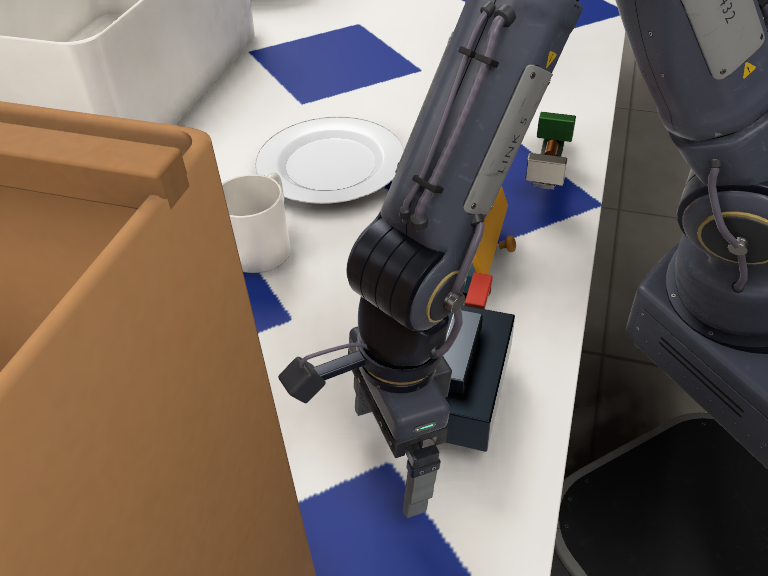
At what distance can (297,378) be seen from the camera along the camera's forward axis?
545 millimetres

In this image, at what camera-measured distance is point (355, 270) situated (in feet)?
1.712

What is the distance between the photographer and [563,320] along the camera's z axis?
2.781 feet

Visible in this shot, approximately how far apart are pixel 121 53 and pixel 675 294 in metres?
0.783

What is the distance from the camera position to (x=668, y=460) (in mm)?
1331

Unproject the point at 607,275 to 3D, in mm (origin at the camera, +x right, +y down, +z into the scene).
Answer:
(625, -35, 2039)

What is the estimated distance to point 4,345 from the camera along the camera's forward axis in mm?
492

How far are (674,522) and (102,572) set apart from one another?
117.0cm

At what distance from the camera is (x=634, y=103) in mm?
2673

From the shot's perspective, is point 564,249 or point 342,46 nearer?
point 564,249

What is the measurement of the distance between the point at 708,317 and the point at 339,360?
0.385m

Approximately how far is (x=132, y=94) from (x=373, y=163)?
1.181 ft

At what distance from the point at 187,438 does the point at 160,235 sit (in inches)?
4.13

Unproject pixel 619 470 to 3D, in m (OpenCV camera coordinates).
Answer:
(0.427, 0.331, 1.321)

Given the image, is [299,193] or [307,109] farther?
[307,109]

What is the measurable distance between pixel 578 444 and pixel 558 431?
973mm

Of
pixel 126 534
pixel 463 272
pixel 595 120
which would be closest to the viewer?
pixel 126 534

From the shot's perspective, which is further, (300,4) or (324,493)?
(300,4)

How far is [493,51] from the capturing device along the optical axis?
44.5 cm

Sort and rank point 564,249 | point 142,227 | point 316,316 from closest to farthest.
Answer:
point 142,227 → point 316,316 → point 564,249

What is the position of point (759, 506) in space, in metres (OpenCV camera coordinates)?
(0.649, 0.378, 1.260)

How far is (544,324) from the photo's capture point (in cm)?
84.4

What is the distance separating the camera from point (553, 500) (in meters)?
0.686
